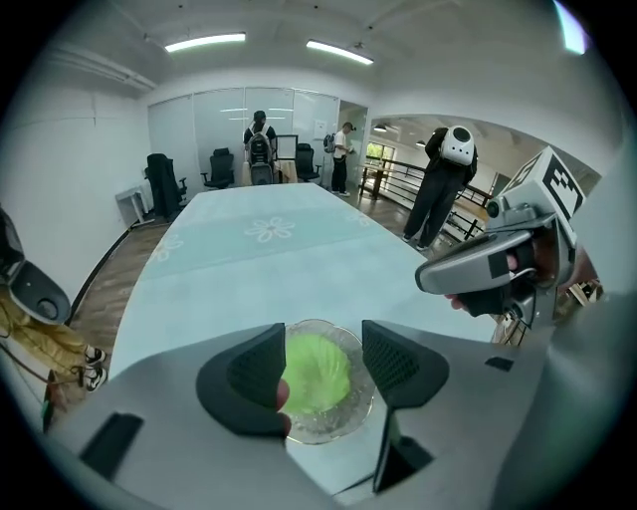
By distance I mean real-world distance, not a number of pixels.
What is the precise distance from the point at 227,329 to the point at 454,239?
11.469ft

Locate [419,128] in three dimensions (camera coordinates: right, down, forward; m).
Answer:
(2.631, -3.231, 2.836)

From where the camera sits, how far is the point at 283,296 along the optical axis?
287mm

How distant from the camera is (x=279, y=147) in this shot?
2326mm

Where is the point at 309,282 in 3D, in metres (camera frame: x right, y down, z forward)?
(-0.022, 0.066, 0.320)

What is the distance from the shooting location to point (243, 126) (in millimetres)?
2469

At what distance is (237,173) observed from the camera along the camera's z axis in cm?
299.8

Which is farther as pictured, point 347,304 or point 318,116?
point 318,116

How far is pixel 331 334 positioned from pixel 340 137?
13.215ft

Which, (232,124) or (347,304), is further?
(232,124)

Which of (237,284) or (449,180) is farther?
(449,180)

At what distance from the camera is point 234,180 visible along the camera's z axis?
9.317 feet

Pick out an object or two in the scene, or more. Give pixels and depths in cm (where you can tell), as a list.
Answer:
- table (258, 248): 40.3 cm
- dish (342, 425)
- vegetable (317, 372)

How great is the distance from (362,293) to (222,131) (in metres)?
3.969

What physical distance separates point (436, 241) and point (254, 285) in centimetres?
287.2

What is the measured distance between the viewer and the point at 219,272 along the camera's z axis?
0.321 metres

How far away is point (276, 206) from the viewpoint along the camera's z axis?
649 mm

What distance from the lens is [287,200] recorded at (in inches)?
28.11
